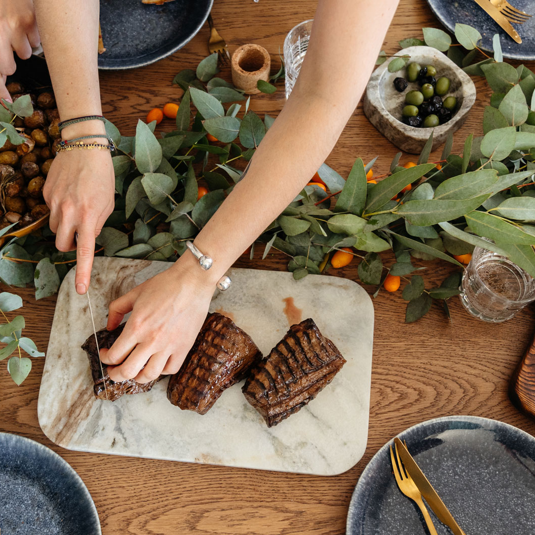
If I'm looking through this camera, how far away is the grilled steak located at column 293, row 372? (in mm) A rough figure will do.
approx. 617 mm
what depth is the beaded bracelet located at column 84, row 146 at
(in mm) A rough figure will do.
approx. 637 mm
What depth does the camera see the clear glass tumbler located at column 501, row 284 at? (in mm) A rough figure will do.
approx. 665 mm
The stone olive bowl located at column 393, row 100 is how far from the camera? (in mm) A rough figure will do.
approx. 716 mm
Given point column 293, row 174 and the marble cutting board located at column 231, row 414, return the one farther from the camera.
the marble cutting board located at column 231, row 414
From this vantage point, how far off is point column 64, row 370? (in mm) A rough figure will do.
approx. 666 mm
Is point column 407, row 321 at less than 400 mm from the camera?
no
